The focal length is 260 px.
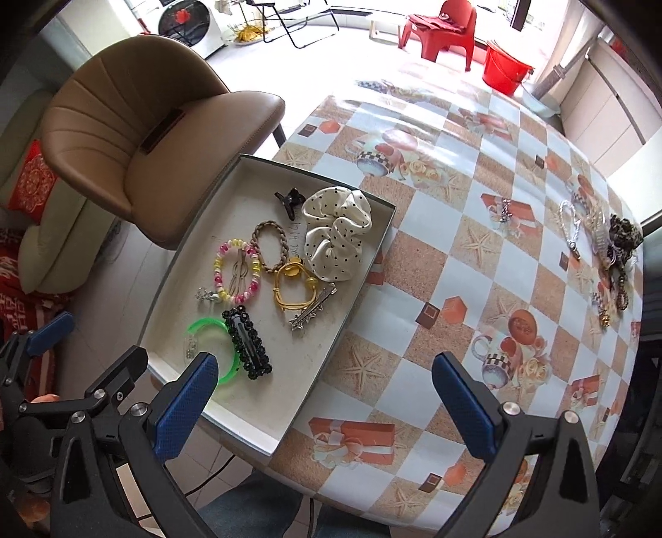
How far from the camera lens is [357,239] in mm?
251

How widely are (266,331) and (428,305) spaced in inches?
7.09

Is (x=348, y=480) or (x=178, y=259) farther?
(x=178, y=259)

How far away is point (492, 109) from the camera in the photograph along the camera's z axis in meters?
0.30

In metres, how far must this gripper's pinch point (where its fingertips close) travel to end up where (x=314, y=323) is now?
0.14

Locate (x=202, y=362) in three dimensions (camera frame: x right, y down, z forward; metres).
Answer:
(-0.053, 0.035, 0.099)

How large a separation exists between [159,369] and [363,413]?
9.83 inches

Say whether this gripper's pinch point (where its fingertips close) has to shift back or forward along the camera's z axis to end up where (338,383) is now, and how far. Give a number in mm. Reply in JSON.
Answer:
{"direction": "forward", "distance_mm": 127}

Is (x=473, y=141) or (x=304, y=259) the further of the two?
(x=473, y=141)

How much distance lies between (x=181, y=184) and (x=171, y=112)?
34.4 centimetres

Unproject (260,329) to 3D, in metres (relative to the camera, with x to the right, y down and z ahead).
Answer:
(-0.070, 0.051, 0.270)

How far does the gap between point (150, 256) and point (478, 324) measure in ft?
4.02

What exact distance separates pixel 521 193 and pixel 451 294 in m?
0.21

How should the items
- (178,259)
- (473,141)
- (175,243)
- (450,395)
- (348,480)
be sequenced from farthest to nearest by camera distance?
(175,243)
(473,141)
(178,259)
(348,480)
(450,395)

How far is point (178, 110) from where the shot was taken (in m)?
0.55

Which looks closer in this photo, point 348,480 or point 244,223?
point 348,480

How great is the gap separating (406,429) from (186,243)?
13.17 inches

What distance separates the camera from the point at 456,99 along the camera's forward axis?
316 millimetres

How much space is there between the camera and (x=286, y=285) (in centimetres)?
27.7

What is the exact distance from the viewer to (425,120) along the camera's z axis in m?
0.32

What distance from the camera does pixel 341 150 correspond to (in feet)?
1.04

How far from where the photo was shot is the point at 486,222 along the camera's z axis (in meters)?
0.27

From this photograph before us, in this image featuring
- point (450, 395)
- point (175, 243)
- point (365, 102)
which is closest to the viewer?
point (450, 395)

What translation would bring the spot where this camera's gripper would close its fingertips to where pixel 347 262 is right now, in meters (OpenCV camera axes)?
(0.022, -0.056, 0.122)

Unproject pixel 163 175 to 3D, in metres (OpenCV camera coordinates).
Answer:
(-0.401, -0.268, 0.503)

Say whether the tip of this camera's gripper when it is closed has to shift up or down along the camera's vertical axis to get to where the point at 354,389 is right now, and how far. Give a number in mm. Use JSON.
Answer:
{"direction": "down", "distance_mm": 76}

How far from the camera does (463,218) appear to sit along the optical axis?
0.28 metres
